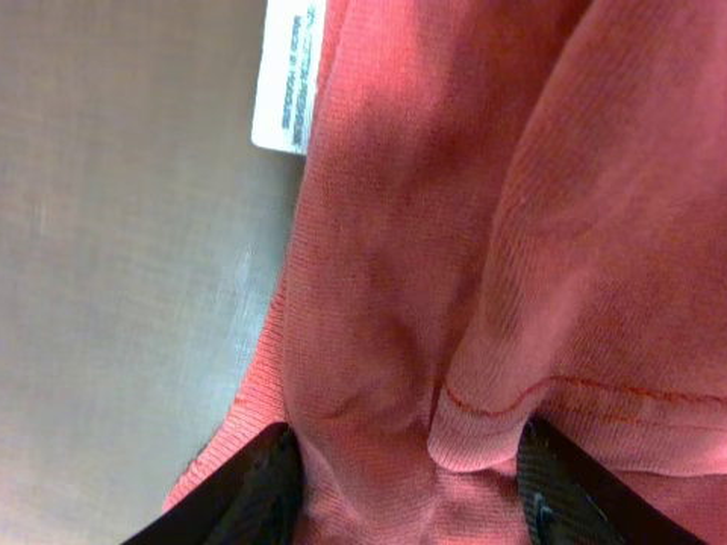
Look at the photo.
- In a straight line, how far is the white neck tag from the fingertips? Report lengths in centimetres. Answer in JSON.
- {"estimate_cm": 7.0}
